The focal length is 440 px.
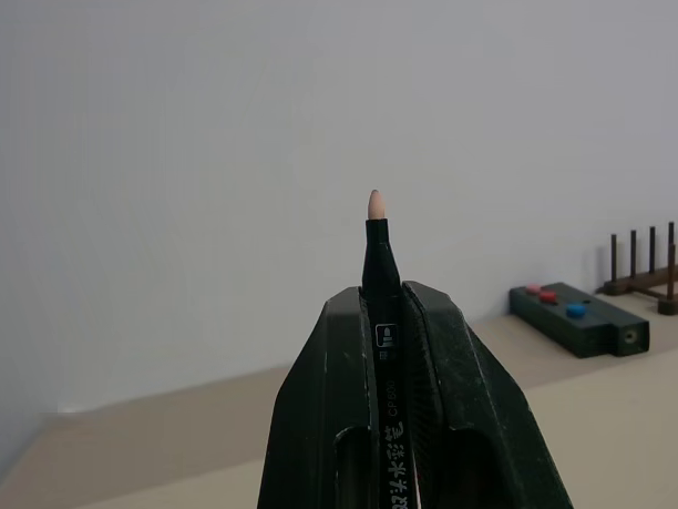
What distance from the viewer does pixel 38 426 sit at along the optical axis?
1.730ft

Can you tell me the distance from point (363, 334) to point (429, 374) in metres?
0.014

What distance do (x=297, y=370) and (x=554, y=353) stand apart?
558 millimetres

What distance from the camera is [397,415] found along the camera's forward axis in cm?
8.1

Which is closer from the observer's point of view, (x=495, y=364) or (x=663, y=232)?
(x=495, y=364)

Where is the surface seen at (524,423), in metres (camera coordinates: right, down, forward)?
(0.026, 0.024, 0.061)

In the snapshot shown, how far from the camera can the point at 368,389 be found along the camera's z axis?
64 millimetres

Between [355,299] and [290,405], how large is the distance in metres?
0.030

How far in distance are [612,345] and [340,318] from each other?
547 mm

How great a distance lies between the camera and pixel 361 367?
0.220 ft

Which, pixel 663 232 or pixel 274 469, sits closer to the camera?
pixel 274 469

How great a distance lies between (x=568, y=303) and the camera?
58.4 cm

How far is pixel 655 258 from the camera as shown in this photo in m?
0.725

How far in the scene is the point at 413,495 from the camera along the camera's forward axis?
7.6 cm

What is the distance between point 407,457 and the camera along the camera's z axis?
7.8 cm

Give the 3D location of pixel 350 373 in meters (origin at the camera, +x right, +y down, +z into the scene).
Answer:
(0.002, 0.018, 0.066)

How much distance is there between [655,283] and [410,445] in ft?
2.539

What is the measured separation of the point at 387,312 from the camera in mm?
92

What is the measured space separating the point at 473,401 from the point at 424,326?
1.7cm

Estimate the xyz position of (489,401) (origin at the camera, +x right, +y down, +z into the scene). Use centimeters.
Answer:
(2.2, 2.1, 6.2)
